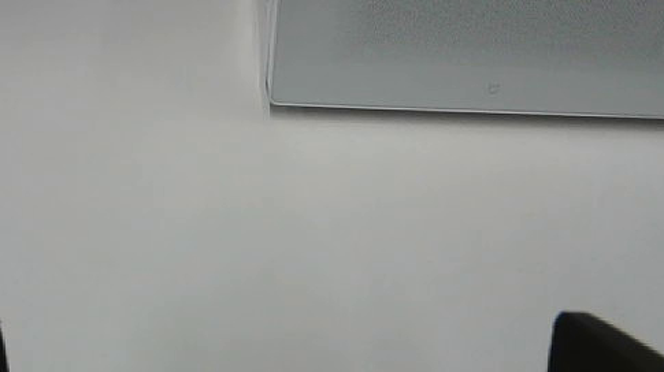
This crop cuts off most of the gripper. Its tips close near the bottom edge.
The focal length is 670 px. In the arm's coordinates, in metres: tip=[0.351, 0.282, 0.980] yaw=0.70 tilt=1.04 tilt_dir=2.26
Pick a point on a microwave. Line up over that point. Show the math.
Microwave: at (492, 0)
Where the gripper would land: below the picture
Gap right in the picture ≈ 0.141 m
Gap up in the picture ≈ 0.317 m
Picture right, in the arm's axes = (cos(yaw), sin(yaw)) = (cos(0.70), sin(0.70)) = (0.765, 0.644)
Picture up, in the arm's axes = (-sin(yaw), cos(yaw)) = (-0.644, 0.765)
Move = gap right × picture right + gap up × picture up = 0.141 × (0.765, 0.644) + 0.317 × (-0.644, 0.765) = (-0.096, 0.333) m
New position = tip + move = (0.351, 0.282) + (-0.096, 0.333) = (0.255, 0.615) m
Distance to move = √((-0.096)² + 0.333²) = 0.347 m
Lined up to begin with (within 0.02 m)? 0.347 ≥ 0.02, so no
